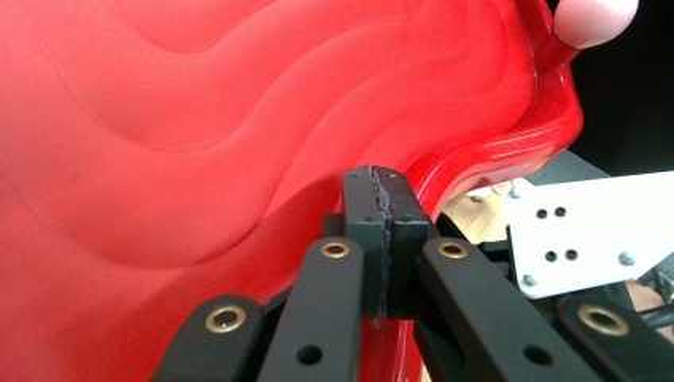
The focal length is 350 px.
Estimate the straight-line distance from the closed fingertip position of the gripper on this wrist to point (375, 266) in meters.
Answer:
0.036

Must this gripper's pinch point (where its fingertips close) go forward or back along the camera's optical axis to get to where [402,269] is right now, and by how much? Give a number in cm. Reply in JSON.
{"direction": "back", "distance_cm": 3.1}

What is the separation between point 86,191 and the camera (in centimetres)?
7.5

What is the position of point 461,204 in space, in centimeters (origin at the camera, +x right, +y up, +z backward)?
(18.7, -2.0, -51.7)

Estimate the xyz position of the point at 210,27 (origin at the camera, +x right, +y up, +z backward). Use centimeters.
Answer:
(-3.5, 4.4, -9.4)

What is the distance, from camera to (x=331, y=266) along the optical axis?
0.215 ft

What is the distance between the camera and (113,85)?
0.079 metres

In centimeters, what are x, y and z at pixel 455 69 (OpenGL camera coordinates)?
(5.1, 5.3, -14.9)

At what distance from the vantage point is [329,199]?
0.329 feet

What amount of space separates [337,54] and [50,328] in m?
0.106

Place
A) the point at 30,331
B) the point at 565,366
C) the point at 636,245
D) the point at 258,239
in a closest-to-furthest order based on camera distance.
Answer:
the point at 565,366 → the point at 30,331 → the point at 258,239 → the point at 636,245

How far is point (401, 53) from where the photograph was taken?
13.3cm

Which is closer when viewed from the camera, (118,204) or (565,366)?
(565,366)

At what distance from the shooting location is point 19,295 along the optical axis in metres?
0.068

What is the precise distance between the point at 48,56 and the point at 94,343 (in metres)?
0.062

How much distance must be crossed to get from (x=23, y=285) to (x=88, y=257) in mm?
11

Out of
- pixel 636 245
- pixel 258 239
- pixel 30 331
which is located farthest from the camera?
pixel 636 245

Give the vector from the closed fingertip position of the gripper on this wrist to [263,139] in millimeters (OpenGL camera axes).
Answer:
(-31, 17, 13)

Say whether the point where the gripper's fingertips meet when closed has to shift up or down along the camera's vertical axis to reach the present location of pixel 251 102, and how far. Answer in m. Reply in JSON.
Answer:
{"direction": "up", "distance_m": 0.027}

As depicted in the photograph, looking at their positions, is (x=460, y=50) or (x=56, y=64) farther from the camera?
(x=460, y=50)

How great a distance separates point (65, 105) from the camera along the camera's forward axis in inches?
2.90

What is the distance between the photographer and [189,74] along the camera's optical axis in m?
0.089

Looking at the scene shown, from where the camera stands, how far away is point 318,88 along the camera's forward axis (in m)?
0.111

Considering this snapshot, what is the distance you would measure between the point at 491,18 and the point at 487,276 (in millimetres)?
154

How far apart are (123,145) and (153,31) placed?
0.099ft

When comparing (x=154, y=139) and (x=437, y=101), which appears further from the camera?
(x=437, y=101)

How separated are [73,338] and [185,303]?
0.073 feet
